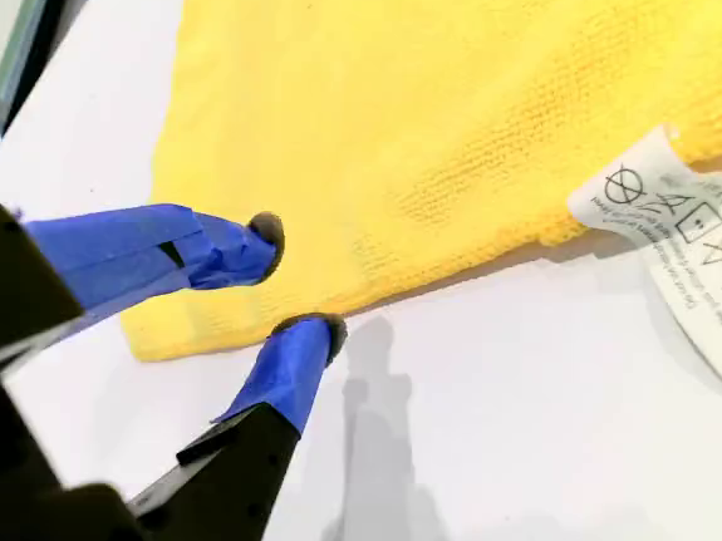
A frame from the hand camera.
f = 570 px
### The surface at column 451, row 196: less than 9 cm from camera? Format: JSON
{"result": false}

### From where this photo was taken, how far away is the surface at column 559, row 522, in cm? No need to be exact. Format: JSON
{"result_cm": 13}

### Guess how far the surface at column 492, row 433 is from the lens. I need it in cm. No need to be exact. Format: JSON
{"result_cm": 14}

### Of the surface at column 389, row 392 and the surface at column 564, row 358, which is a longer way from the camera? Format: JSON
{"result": "surface at column 389, row 392"}

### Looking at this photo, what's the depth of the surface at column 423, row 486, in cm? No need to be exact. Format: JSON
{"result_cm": 15}

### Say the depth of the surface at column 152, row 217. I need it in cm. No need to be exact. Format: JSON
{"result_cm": 10}

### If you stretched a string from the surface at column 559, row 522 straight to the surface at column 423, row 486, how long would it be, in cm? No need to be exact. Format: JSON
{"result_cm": 4}

